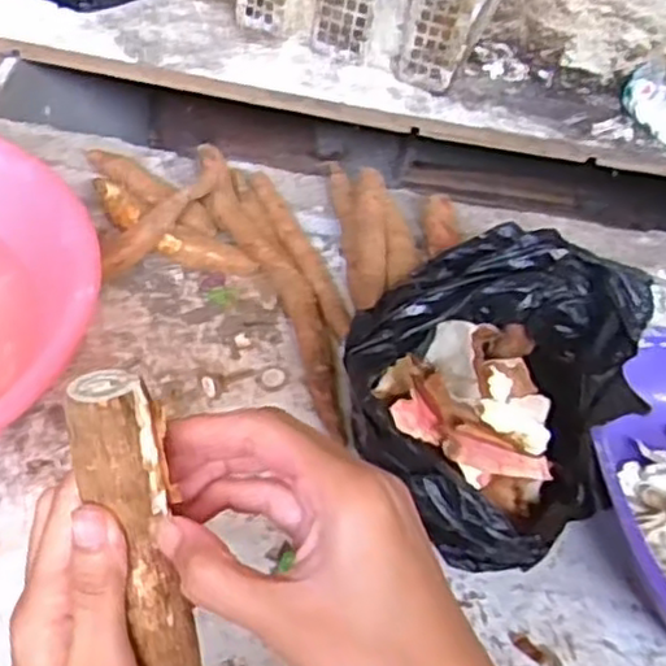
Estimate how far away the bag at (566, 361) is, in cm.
66.3
